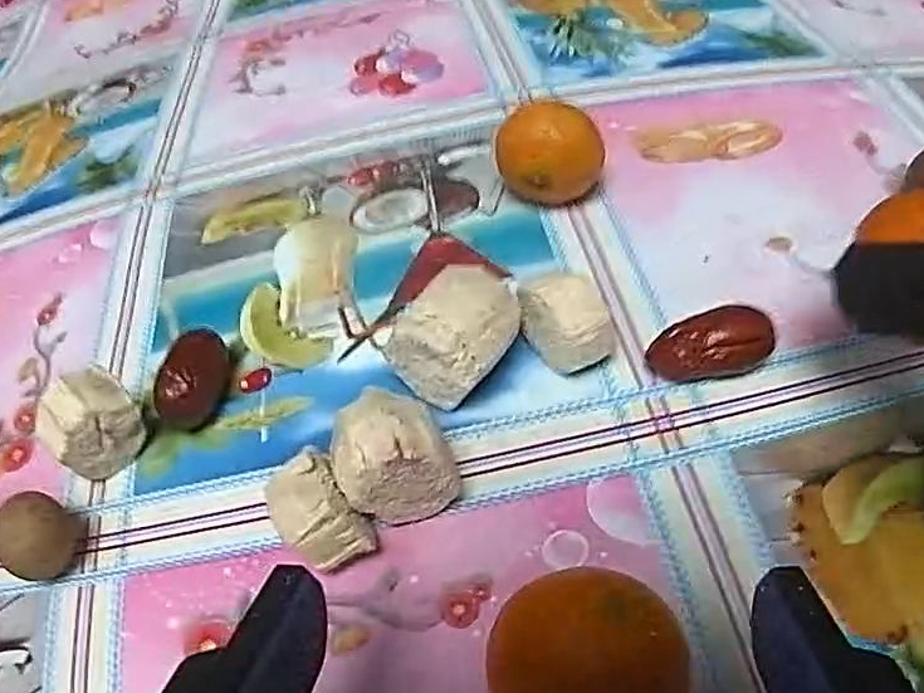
Operator: What width must the gripper clear to close on the small orange @ <544, 149>, in m? A rough figure will do. Reply in plain English.
Robot: The span of the small orange @ <544, 149> from edge to edge is 0.03 m.
